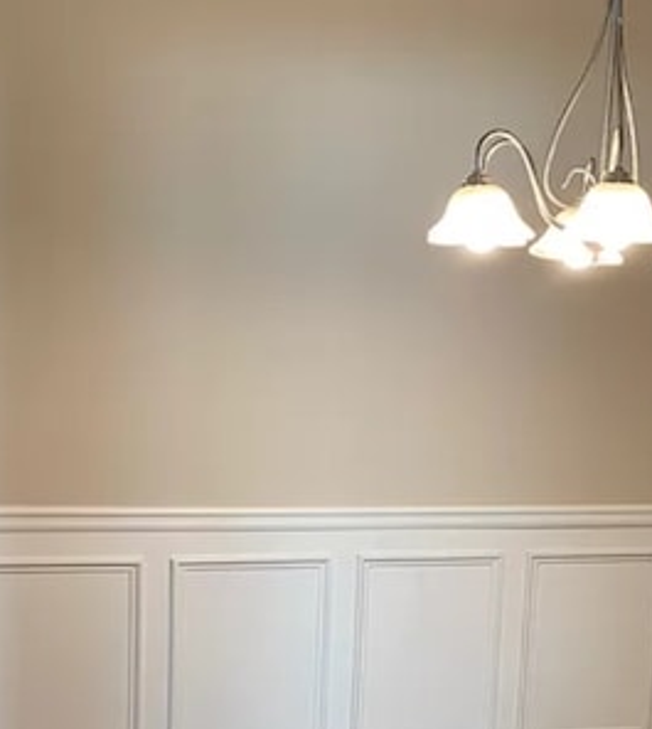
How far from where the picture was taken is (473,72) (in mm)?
4259

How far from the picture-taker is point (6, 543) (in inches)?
157

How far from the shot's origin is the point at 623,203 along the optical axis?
228cm

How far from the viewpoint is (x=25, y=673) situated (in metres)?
4.03

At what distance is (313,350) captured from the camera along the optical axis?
13.7ft

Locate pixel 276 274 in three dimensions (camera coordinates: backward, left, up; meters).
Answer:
(-4.15, 0.14, 0.25)

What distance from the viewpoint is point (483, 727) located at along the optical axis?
4.42 metres

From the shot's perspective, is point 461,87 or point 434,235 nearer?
point 434,235

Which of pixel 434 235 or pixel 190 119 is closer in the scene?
pixel 434 235

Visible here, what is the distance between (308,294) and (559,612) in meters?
1.29

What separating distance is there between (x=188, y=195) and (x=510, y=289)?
1000mm

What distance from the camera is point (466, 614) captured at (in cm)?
438

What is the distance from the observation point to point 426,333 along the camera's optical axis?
4.28m

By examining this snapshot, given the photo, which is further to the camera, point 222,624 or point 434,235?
point 222,624

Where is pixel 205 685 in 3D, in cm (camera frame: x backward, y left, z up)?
(-418, 36, -95)

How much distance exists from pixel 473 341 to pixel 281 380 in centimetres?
60

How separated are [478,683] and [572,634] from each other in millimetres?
346

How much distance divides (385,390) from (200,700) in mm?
1069

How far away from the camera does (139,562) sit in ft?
13.4

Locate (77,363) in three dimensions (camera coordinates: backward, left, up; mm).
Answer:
(-4015, 679, -2)

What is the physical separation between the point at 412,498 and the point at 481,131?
1104mm
